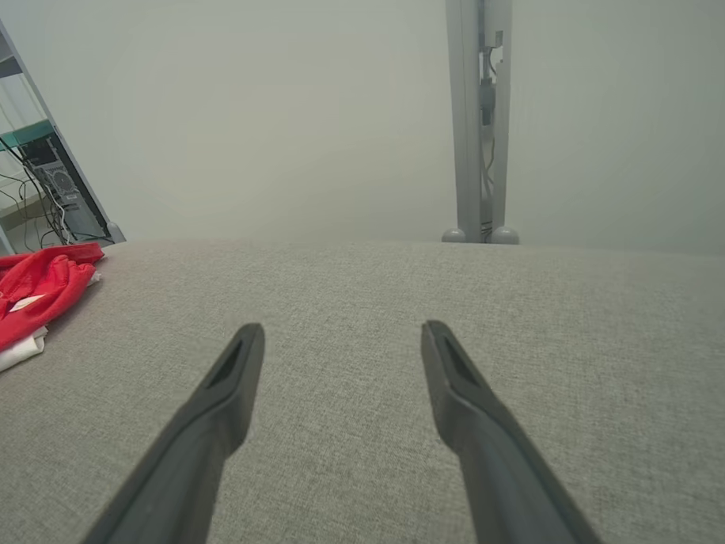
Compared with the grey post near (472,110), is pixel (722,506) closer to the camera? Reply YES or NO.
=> YES
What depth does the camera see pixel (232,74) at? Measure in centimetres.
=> 67.3 centimetres
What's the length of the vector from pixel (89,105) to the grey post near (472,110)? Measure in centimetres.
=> 82.9 centimetres
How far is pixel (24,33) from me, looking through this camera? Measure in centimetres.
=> 80.9 centimetres
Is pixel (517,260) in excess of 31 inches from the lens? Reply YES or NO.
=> NO
